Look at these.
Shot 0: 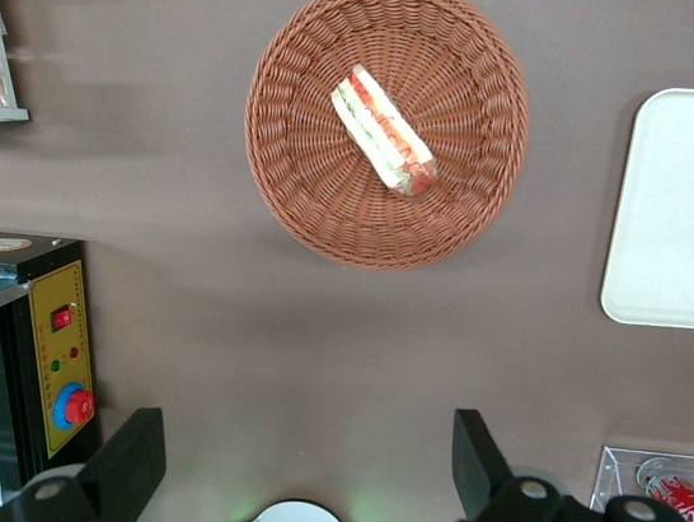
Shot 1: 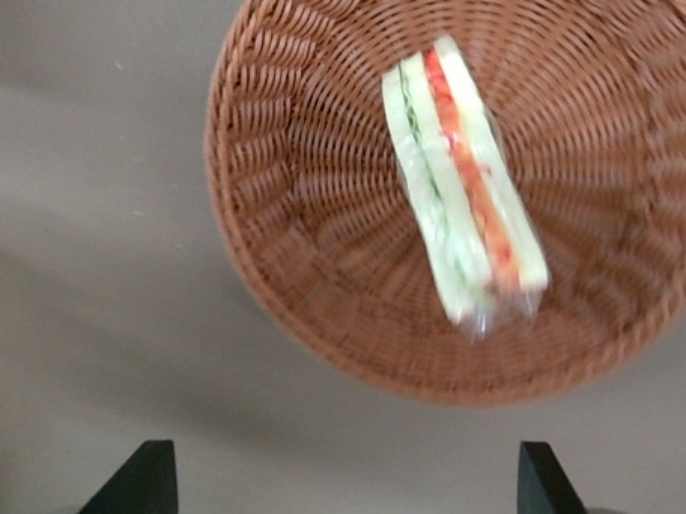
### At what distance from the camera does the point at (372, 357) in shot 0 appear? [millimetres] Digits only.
637

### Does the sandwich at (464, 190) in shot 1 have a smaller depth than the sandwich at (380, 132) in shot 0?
yes

